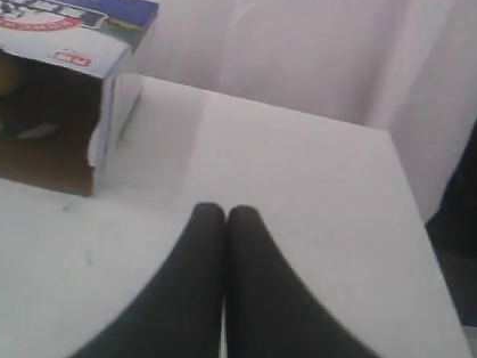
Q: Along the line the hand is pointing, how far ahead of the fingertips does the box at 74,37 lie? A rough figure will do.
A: Along where the gripper points, the separation between its tips and the box at 74,37 is 16 in.
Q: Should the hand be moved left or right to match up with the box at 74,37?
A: In the photo, the box at 74,37 is found to the left of the gripper.
